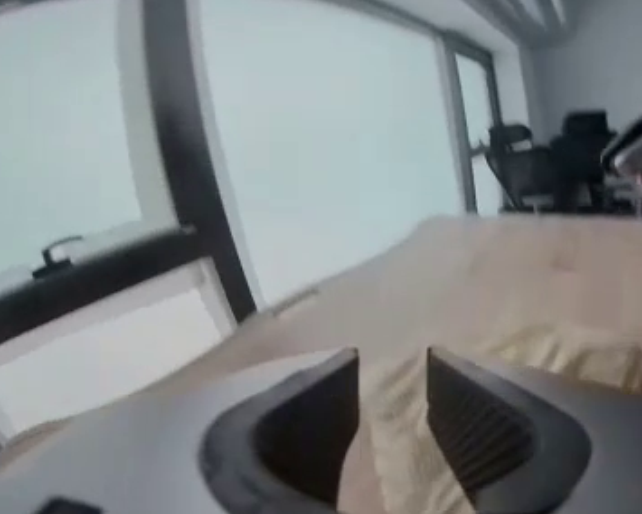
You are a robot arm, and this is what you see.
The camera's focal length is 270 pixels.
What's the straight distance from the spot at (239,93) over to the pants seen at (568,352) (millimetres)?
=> 1089 mm
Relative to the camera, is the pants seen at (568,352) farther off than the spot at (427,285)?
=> no
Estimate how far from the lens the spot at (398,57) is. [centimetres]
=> 124 cm
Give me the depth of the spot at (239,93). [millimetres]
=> 840 mm
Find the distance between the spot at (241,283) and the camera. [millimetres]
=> 853 mm
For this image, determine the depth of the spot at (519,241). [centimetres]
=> 59 cm
